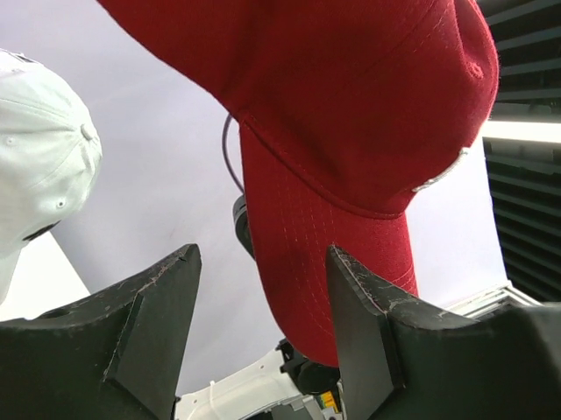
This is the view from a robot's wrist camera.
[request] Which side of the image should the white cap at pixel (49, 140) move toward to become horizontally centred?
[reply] right
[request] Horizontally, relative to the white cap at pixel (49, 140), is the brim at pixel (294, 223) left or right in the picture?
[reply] right
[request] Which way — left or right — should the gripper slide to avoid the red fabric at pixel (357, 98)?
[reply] left
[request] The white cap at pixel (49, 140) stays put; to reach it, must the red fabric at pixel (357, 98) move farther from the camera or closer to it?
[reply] farther
